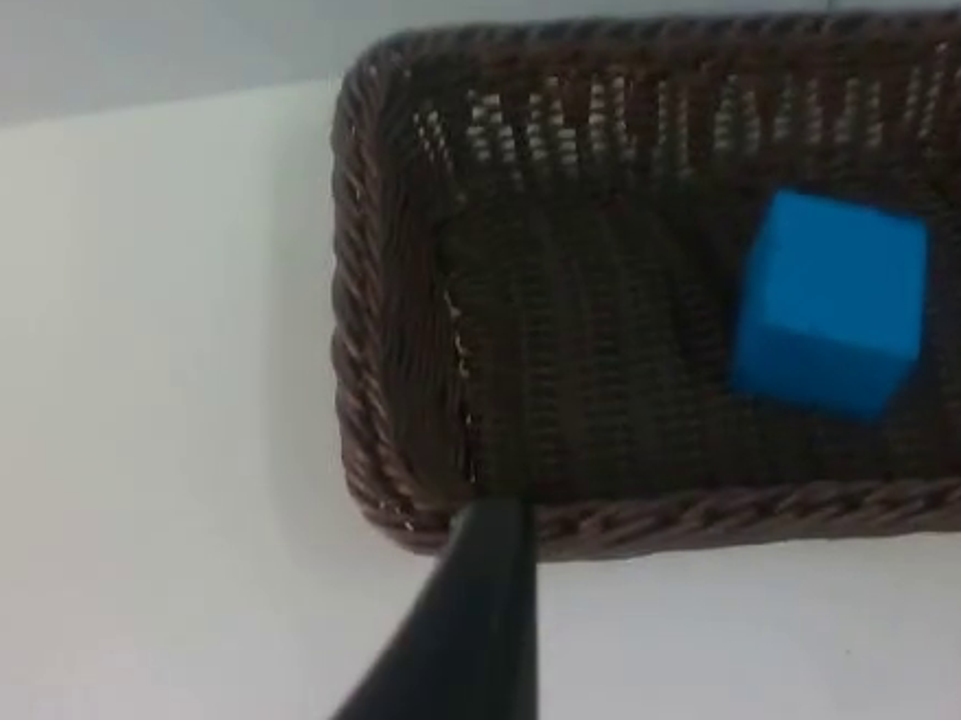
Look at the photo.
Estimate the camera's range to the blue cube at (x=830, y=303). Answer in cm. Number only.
41.1
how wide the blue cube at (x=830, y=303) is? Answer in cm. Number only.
5.6
